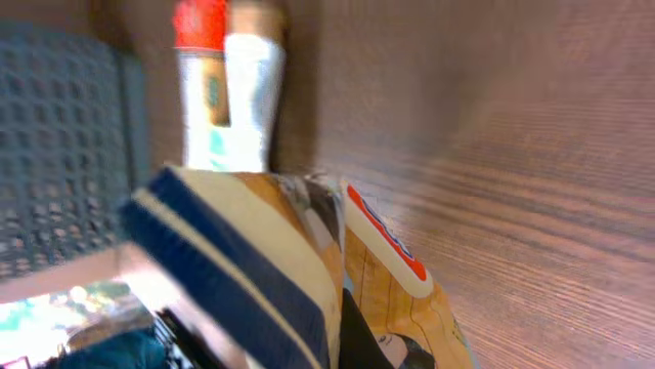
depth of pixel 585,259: 164mm
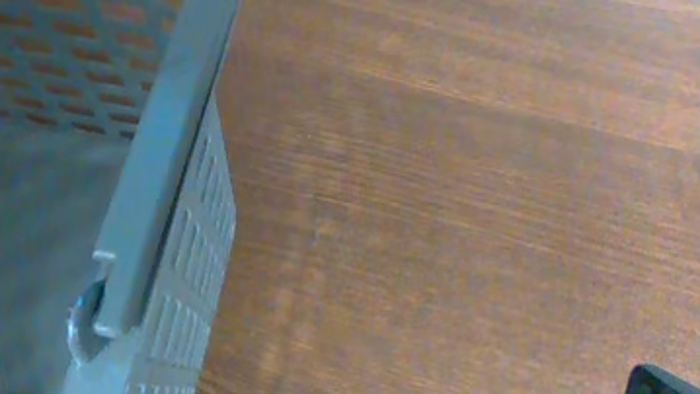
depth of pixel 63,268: 430mm
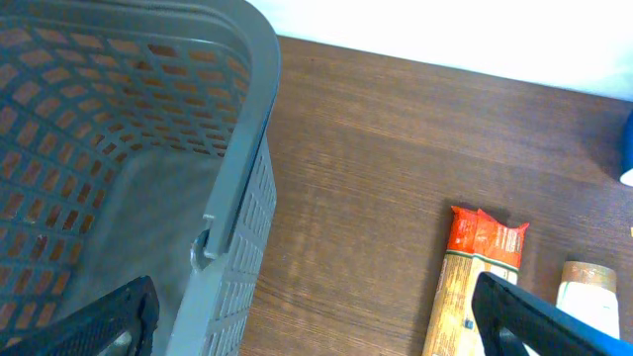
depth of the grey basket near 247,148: 177mm
